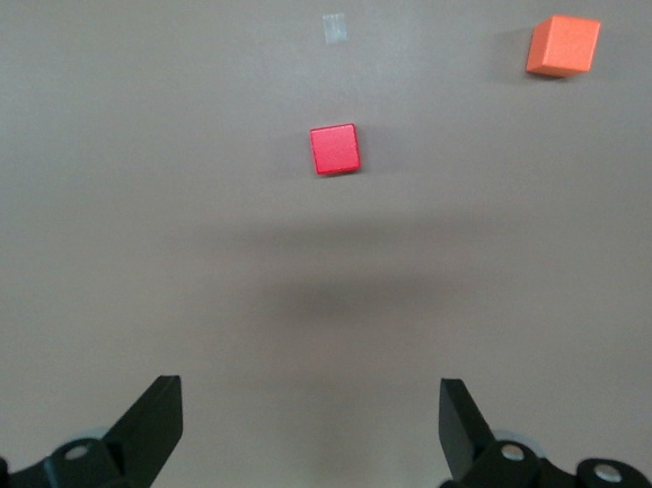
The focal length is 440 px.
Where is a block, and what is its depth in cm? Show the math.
Pixel: (563, 47)
Opposite edges: (531, 41), (593, 51)
Size in pixels = sqrt((593 - 531)**2 + (51 - 41)**2) = 63 px
Real size ~ 6.3 cm
Depth = focal length * real size / size in pixels = 440 * 6.3 / 63 = 44.0 cm
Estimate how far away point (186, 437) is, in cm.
60.8
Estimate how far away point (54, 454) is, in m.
0.102
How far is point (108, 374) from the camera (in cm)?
59.2
